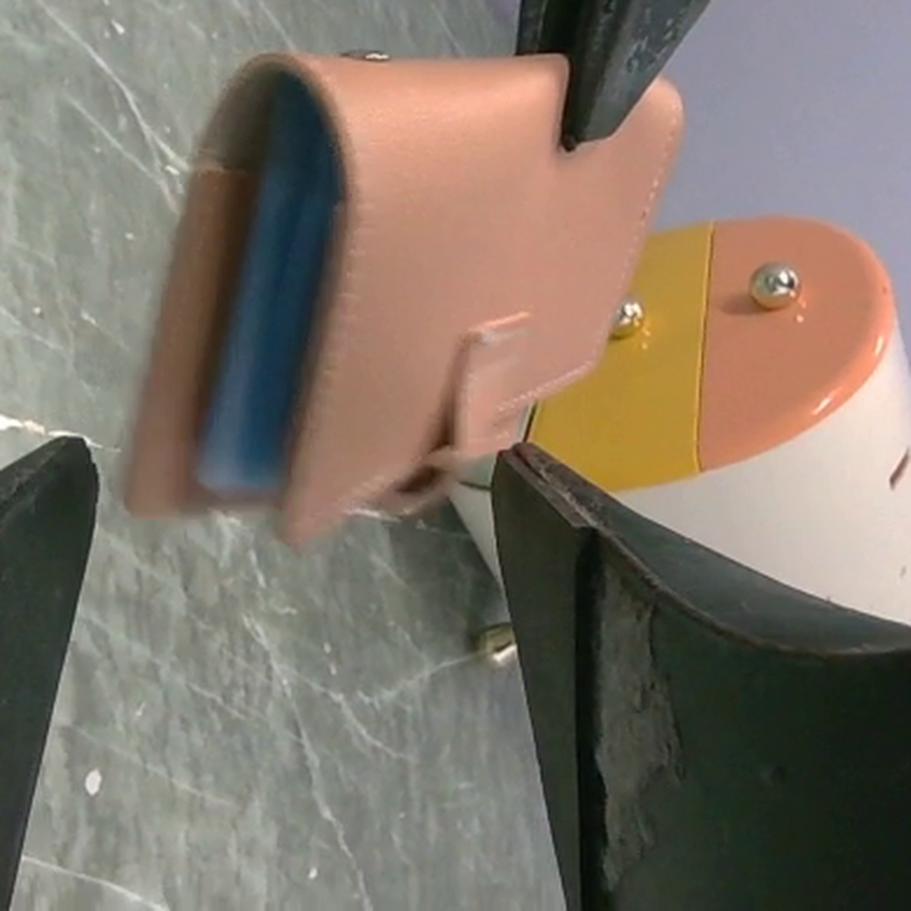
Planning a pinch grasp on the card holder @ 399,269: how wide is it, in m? 0.07
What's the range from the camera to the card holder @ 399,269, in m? 0.13
